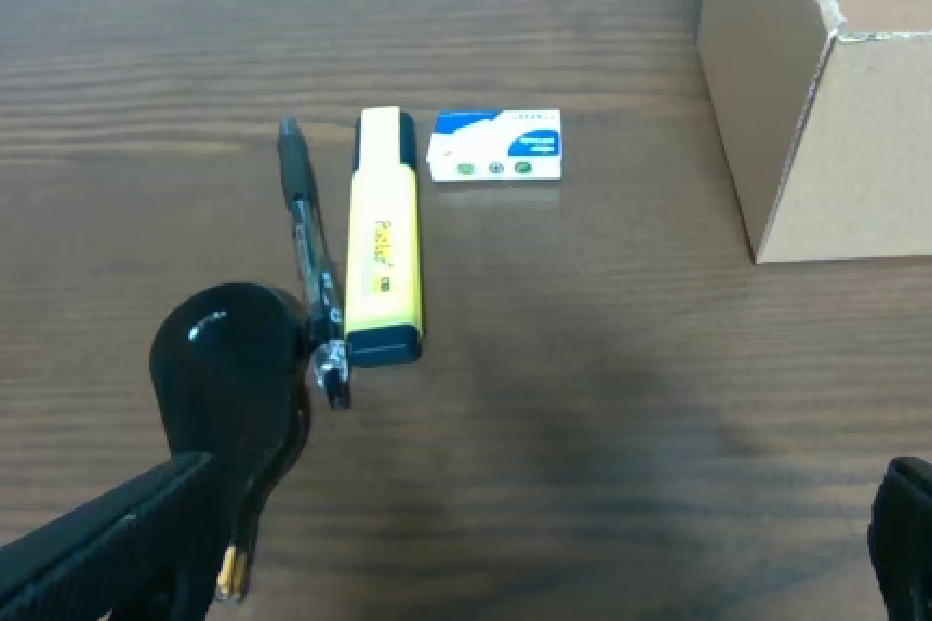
How far to the left or right of where the gripper is pointing is the yellow highlighter?
(A) left by 5.7 cm
(B) right by 5.7 cm

(A)

Advance the TCP 30 cm along its approach direction: would it remain short of the yellow highlighter?
(A) Yes
(B) No

(B)

